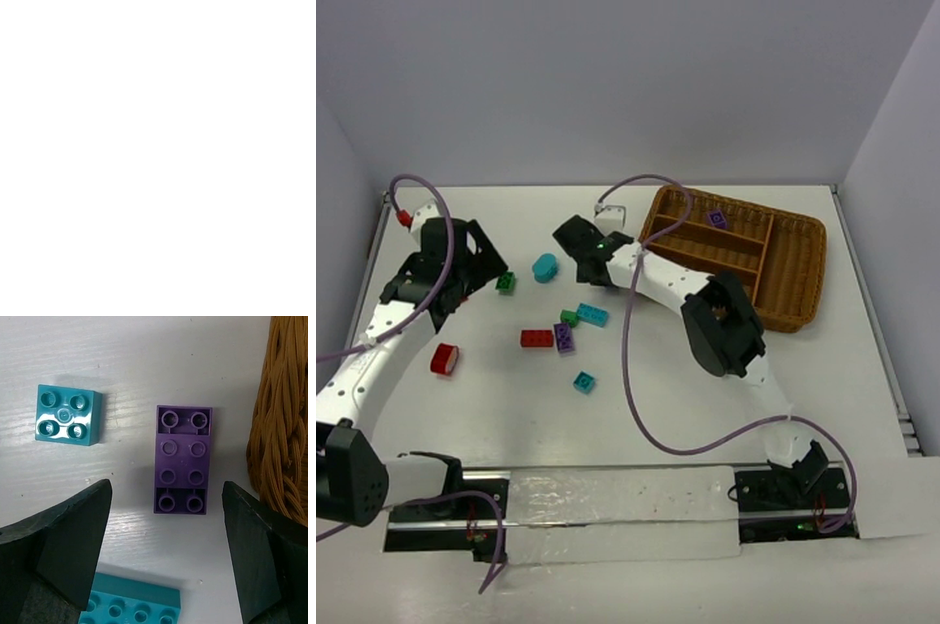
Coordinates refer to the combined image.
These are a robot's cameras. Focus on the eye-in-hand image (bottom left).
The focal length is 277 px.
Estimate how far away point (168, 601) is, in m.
0.173
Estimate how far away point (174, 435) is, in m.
0.156
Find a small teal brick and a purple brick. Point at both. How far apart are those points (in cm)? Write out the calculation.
Small teal brick: pixel (66, 414), depth ~ 15.3 cm
Purple brick: pixel (183, 459), depth ~ 15.8 cm
Offset across the image ~ 7.0 cm
Depth offset = 15.8 - 15.3 = 0.5 cm
Straight-line distance = sqrt(offset across the image**2 + depth offset**2) = sqrt(7.0**2 + 0.5**2) = 7.0 cm
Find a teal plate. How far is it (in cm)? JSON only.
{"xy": [131, 604], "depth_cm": 16.9}
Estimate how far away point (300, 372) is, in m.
0.110
